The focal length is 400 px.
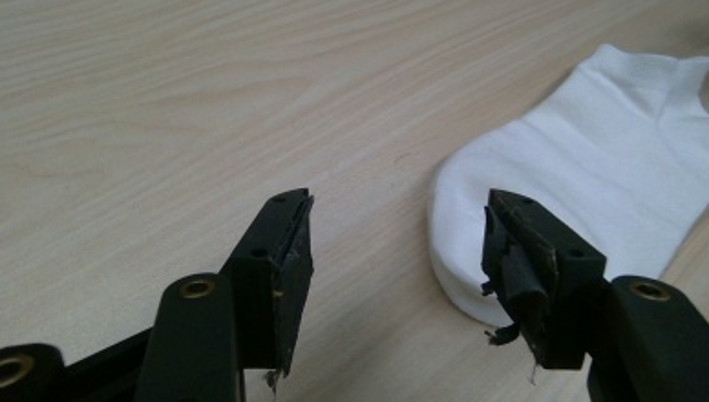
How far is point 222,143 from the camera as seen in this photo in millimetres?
162

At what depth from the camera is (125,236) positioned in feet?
0.449

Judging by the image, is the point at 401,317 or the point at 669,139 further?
the point at 669,139

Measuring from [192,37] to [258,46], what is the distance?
3.2 centimetres

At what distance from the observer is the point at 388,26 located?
217 mm

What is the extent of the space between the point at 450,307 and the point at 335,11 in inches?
6.66

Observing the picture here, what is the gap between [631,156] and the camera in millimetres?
179

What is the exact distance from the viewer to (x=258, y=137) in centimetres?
16.6

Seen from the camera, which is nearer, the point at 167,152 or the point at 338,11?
the point at 167,152

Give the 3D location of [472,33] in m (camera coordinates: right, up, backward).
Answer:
(0.067, 0.095, -0.223)

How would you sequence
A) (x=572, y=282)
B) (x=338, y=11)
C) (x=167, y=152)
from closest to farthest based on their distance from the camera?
(x=572, y=282) < (x=167, y=152) < (x=338, y=11)

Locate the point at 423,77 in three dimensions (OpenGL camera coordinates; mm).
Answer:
(34, 62, -198)

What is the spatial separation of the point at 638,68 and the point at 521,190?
0.109 meters

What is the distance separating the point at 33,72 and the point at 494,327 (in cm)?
21.1

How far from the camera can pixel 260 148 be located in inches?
6.41

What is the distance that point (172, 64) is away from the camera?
0.182 m

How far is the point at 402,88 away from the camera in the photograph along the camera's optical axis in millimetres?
192
